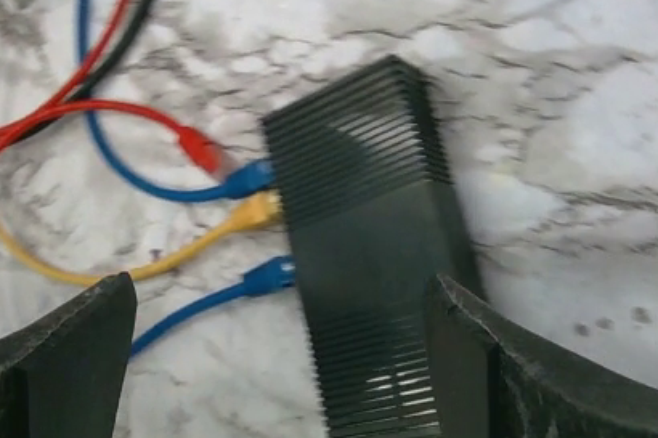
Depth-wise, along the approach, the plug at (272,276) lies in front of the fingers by 6.8 cm.
